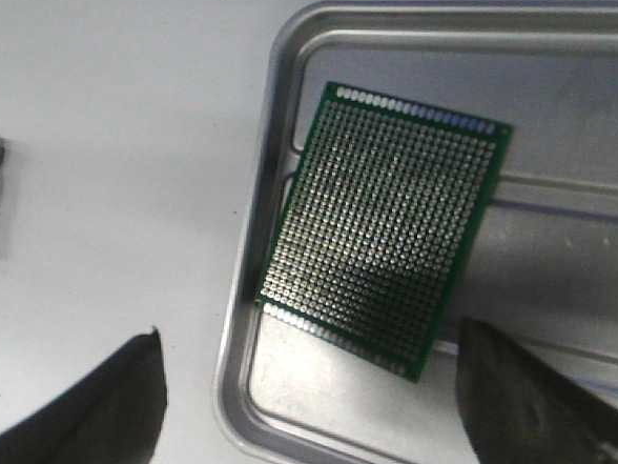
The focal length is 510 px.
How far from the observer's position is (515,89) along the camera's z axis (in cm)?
14.2

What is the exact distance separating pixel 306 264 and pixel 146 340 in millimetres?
66

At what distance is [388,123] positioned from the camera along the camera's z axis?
155 mm

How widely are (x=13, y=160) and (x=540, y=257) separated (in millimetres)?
200

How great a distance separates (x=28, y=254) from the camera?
8.19 inches

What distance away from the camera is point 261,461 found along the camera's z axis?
170 millimetres

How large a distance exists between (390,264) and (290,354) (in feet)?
0.145

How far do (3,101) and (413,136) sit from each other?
0.556ft

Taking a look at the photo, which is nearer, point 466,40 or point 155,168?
point 466,40

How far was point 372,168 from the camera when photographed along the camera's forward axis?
15.7 cm

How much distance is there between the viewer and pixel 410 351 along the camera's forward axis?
151 millimetres

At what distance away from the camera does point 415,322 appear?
15.1 centimetres

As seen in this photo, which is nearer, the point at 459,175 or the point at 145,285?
the point at 459,175

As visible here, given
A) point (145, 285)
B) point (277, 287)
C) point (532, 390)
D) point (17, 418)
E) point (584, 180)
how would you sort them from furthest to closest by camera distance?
1. point (17, 418)
2. point (145, 285)
3. point (277, 287)
4. point (584, 180)
5. point (532, 390)

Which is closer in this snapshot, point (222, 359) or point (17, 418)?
point (222, 359)

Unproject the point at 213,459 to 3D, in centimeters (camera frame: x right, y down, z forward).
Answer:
(-3.2, 7.7, 17.6)

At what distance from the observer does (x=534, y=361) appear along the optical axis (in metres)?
0.095

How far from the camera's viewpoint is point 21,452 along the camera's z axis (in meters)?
0.071

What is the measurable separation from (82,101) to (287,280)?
10.8 cm

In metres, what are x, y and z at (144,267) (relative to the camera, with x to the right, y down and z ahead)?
(-0.060, 0.013, 0.188)

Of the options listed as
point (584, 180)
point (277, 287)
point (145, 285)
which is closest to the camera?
point (584, 180)

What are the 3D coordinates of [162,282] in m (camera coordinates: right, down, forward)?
(-0.053, 0.018, 0.185)

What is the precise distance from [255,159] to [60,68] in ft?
0.311
